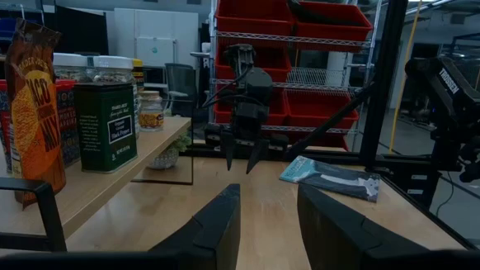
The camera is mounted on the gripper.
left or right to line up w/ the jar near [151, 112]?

left

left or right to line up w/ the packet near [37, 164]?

left

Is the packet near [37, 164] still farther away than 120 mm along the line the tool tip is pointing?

no

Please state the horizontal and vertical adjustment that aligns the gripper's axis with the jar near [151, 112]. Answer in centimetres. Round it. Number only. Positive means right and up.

(-16, -3)

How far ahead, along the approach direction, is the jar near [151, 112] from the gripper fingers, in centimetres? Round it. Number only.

30

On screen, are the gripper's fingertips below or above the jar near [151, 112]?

below

